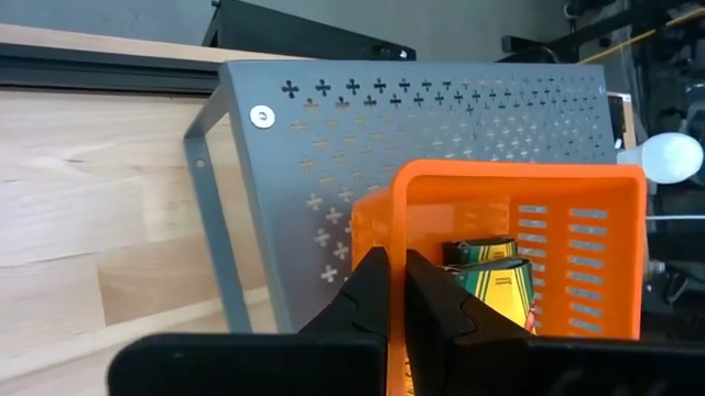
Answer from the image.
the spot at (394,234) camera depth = 9.3 cm
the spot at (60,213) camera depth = 21.6 cm
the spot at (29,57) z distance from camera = 22.7 cm
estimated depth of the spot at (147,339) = 3.6 cm
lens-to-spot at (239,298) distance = 27.0 cm
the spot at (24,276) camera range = 20.5 cm
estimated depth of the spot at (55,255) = 21.3 cm
